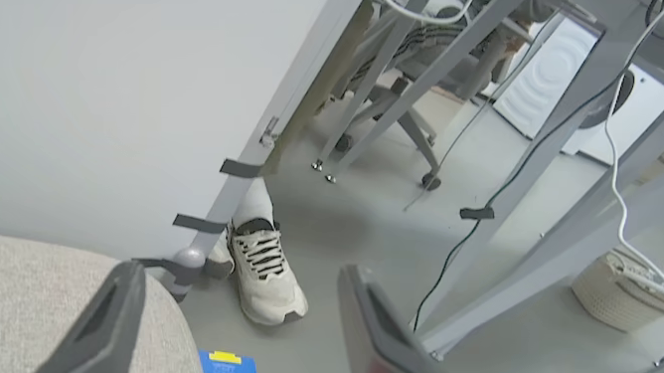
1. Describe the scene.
The tilted view shows a grey floor beneath metal-legged furniture, with cables hanging down and a wheeled chair near the top. Someone's foot in a light shoe shows beside a large white panel. A woven basket sits at the right, and a beige rounded surface and a blue and yellow item are at the bottom.
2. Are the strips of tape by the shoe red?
No, they're black.
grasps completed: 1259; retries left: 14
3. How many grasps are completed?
1259 grasps have been completed.
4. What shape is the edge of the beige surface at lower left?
Its edge is curved and rounded.
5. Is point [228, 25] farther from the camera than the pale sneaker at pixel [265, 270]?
no
